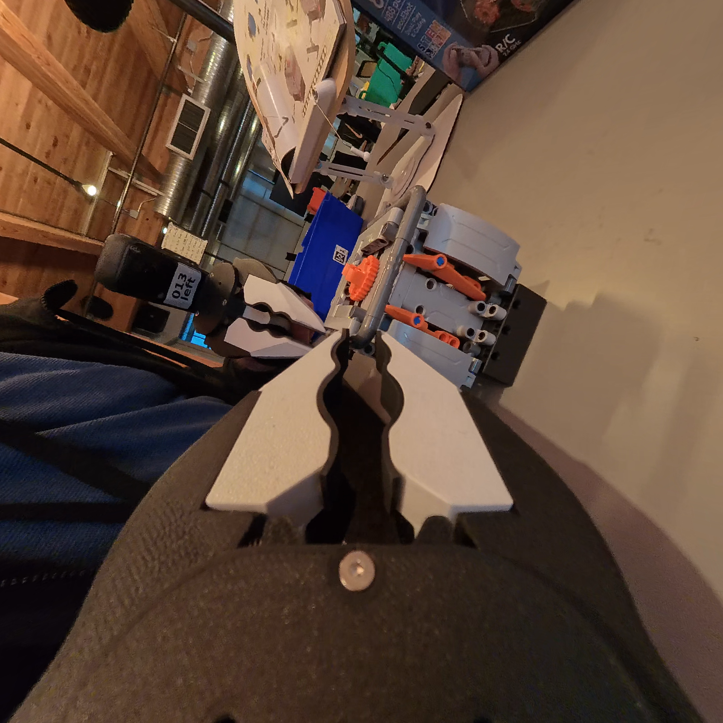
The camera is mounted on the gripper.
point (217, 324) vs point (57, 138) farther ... Point (57, 138).
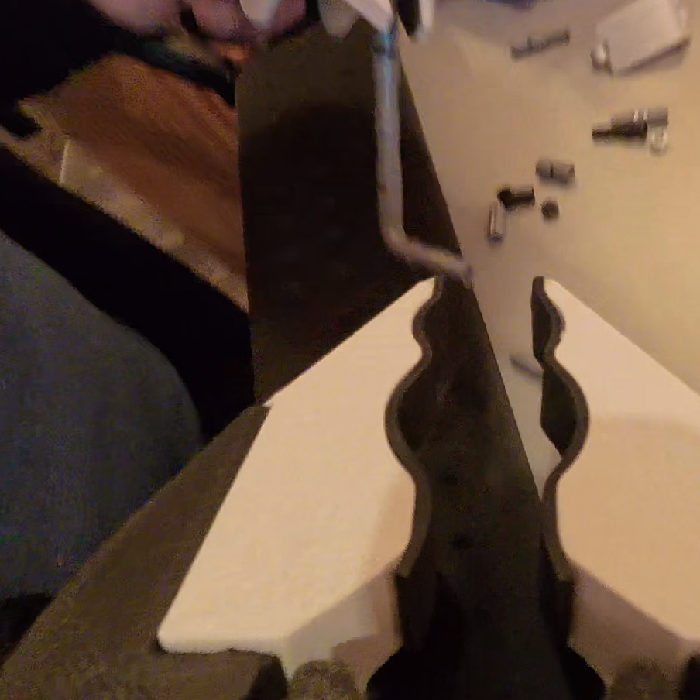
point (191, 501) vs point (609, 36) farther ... Point (609, 36).
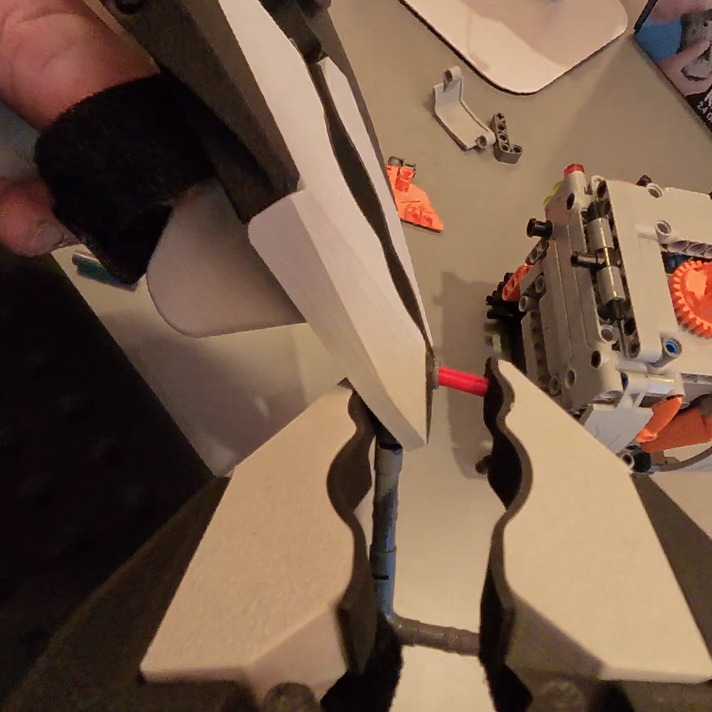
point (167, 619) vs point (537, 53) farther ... Point (537, 53).
